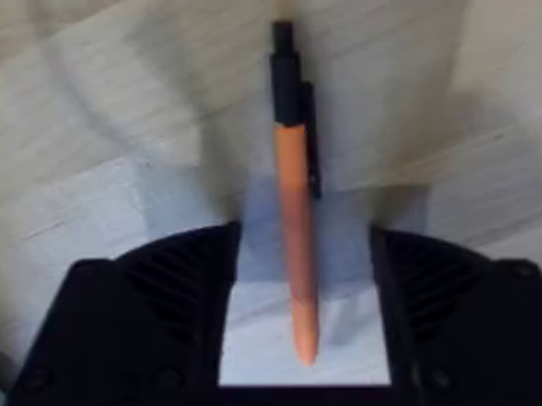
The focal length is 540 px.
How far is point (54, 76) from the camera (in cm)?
18.1
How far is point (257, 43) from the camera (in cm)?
17.5
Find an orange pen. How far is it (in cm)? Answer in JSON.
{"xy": [294, 92], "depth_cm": 17.3}
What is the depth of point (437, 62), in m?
0.177
